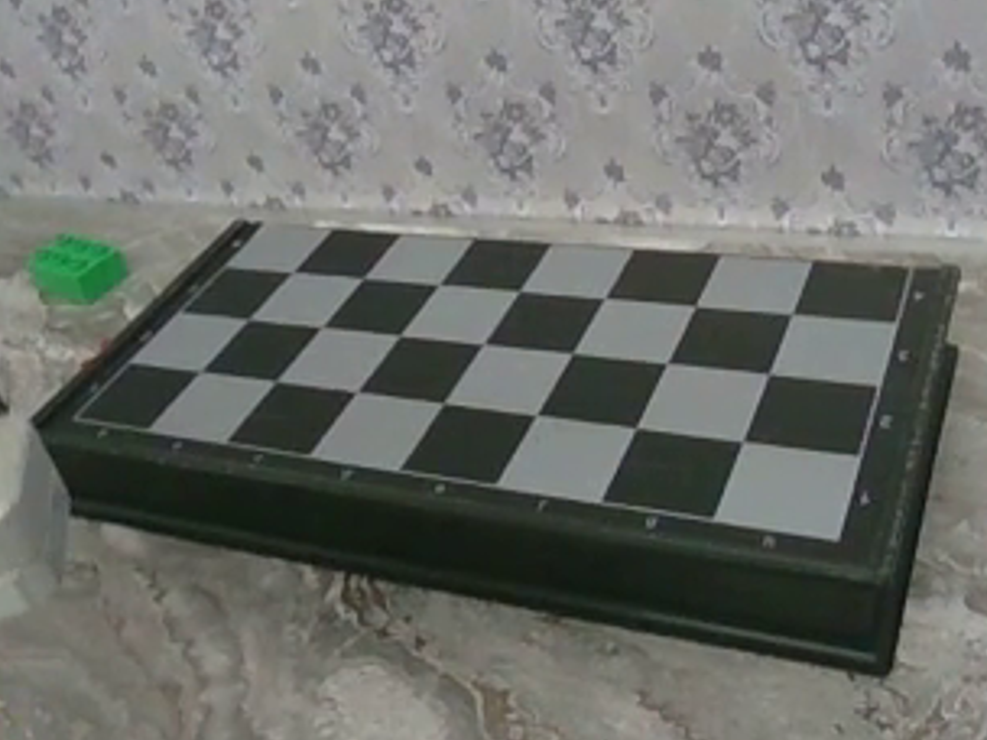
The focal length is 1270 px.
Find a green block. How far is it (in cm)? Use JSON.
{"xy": [79, 267], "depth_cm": 70.5}
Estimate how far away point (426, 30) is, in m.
0.69
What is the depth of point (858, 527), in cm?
40.4
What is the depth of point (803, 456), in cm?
43.7
